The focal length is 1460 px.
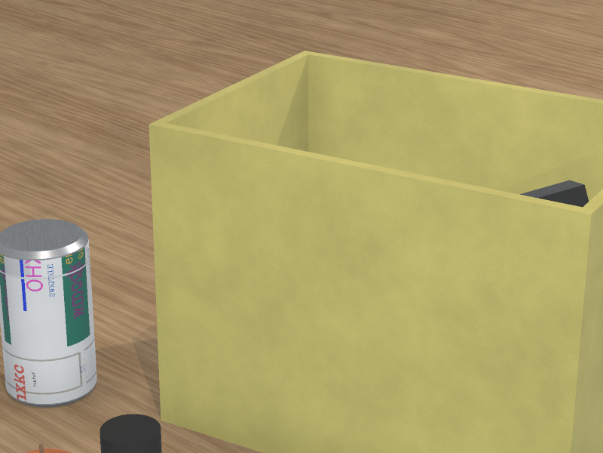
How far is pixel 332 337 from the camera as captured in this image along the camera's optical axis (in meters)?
0.928

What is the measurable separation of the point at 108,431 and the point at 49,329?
31.5 cm

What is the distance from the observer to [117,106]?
1.682 m

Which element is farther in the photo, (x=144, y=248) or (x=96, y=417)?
(x=144, y=248)

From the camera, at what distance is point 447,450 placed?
0.911 m

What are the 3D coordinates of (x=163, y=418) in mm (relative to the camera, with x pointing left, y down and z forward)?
(97, 135, 1030)

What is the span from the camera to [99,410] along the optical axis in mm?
1044

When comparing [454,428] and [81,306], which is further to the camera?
[81,306]

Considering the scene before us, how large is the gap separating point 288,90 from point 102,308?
255 mm

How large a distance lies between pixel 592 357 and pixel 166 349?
0.983 ft

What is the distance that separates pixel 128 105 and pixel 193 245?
0.753 m

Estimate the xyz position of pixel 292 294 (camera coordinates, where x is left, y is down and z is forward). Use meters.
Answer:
(0.006, 0.044, 0.933)

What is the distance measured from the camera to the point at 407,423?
3.019ft

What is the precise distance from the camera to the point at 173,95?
1722 mm

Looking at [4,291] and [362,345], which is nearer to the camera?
[362,345]

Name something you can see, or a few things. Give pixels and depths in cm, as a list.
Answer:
- can [47,312]: 101.5 cm

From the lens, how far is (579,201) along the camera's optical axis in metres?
0.946

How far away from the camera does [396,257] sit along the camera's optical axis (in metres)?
0.882
